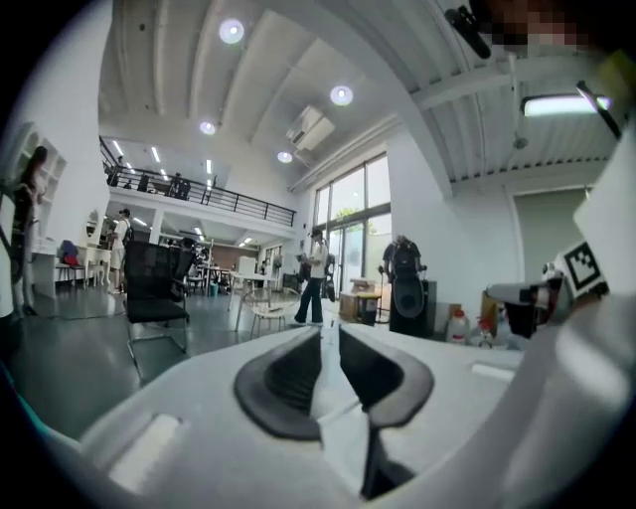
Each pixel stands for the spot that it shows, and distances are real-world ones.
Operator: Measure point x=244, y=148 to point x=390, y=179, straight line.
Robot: Approximately 5.56 m.
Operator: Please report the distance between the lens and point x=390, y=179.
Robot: 3.19 m from the camera.
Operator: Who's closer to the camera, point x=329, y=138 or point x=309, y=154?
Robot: It's point x=329, y=138.
